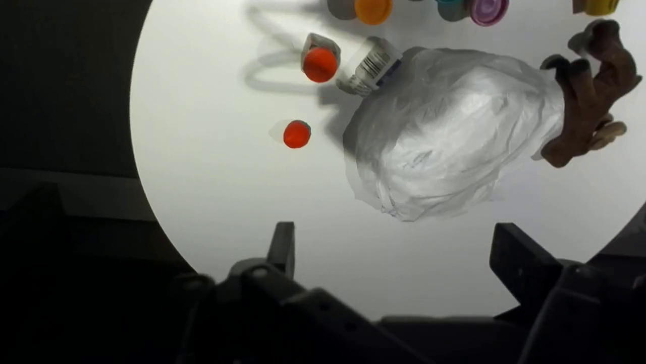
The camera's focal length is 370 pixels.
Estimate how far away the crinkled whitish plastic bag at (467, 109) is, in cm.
62.2
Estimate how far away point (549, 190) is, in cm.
73.6
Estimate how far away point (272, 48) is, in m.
0.570
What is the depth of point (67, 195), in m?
1.522
